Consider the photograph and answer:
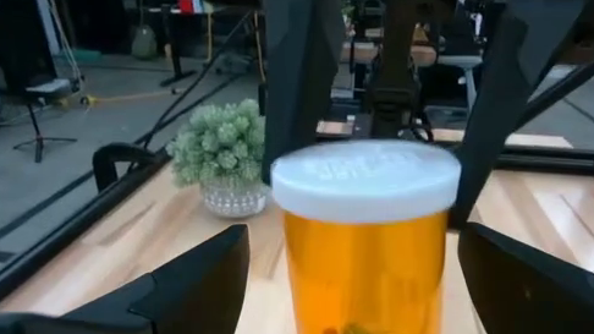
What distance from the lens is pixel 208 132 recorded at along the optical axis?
1.567 feet

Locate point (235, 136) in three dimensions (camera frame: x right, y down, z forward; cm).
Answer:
(-7.1, -3.5, 46.6)

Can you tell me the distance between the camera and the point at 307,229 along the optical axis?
0.276ft

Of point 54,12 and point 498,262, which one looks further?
point 54,12

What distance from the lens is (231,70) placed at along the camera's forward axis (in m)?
4.511

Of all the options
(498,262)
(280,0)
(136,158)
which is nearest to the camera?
(498,262)

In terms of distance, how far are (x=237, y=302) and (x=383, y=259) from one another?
38 millimetres

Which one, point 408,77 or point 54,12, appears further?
point 54,12

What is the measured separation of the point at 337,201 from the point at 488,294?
4.4 centimetres

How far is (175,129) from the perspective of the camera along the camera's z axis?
338.5 centimetres

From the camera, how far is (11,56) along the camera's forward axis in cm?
367.4

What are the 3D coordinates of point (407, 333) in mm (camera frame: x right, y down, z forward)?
(25, 37, 87)

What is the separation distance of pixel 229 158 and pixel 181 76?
461.4cm

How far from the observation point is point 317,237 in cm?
8.4

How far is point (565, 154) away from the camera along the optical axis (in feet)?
2.129

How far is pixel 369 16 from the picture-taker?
184.8 centimetres

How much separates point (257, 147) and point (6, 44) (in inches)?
163.07

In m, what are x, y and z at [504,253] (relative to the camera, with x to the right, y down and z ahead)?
(0.044, 0.019, 0.081)

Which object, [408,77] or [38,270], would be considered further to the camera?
[408,77]

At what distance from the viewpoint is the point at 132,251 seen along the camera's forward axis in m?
0.466

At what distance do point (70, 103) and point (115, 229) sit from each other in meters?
4.090

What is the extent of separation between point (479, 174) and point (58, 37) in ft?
15.901

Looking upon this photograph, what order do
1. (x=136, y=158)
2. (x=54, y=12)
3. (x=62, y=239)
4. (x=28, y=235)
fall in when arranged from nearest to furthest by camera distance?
(x=62, y=239), (x=136, y=158), (x=28, y=235), (x=54, y=12)
